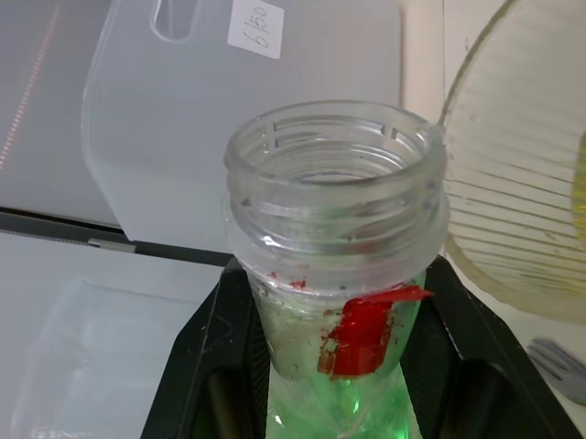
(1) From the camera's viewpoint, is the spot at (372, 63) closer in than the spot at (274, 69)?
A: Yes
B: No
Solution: B: No
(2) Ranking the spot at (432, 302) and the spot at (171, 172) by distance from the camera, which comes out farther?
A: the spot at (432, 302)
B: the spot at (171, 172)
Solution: B: the spot at (171, 172)
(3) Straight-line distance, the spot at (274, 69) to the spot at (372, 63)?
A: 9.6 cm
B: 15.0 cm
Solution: A: 9.6 cm
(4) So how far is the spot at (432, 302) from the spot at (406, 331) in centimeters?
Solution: 0.8 cm
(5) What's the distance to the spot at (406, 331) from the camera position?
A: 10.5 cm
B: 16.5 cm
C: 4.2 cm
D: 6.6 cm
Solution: D: 6.6 cm
